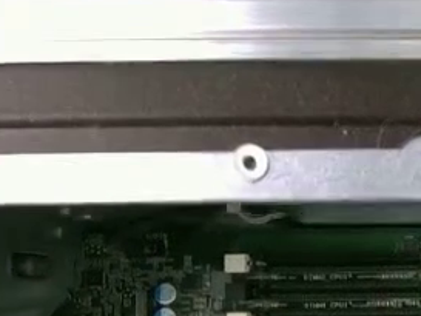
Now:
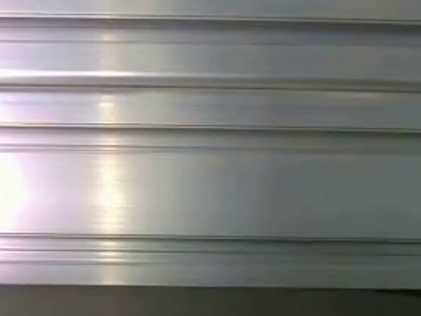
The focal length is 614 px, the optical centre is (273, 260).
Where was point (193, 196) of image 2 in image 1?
hidden
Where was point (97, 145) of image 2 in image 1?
hidden
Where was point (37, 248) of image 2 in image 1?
hidden
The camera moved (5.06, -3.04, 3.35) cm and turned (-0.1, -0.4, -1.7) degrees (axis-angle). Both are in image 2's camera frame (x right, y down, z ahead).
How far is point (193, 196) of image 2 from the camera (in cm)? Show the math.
In image 1: hidden, so can't triangulate
Depth ≈ 22.9 cm
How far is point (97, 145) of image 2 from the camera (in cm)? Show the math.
In image 1: hidden, so can't triangulate
Depth ≈ 22.6 cm
